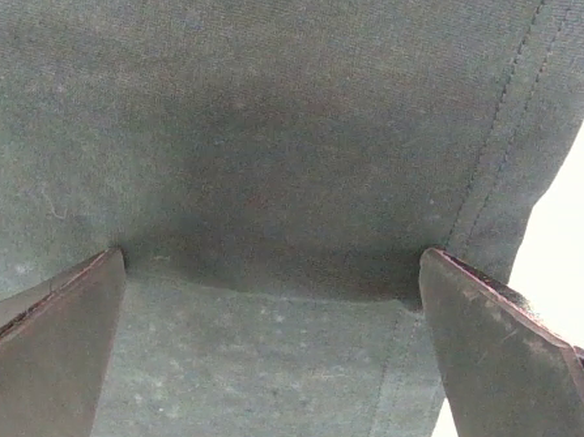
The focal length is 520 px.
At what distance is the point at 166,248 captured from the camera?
0.149 m

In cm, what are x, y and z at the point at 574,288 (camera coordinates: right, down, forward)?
(8.7, 2.2, 16.0)

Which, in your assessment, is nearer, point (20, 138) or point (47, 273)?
point (20, 138)

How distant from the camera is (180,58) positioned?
0.119 meters

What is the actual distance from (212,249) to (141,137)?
3.9cm

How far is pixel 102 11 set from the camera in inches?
4.46

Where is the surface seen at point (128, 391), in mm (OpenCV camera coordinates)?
(-59, 63, 185)

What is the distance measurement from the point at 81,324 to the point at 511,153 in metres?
0.112

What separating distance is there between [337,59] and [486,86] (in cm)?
3.6

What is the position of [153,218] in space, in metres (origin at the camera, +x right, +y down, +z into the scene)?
(-0.039, 0.000, 0.143)

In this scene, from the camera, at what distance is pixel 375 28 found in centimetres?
11.4

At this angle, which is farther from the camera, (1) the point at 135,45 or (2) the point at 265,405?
(2) the point at 265,405

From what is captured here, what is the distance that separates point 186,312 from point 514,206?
0.102m

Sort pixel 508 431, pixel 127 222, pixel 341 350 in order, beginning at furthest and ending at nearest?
pixel 341 350, pixel 127 222, pixel 508 431

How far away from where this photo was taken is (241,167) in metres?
0.134

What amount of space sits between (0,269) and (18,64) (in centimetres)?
6.6

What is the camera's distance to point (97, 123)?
0.128 metres

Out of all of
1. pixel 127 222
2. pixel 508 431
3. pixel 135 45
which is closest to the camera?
pixel 508 431

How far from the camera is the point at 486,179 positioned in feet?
0.441

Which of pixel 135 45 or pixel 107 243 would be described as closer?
pixel 135 45

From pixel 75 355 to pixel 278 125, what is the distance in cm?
7.1

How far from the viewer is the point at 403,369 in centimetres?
17.7

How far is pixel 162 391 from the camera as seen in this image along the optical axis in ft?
0.611
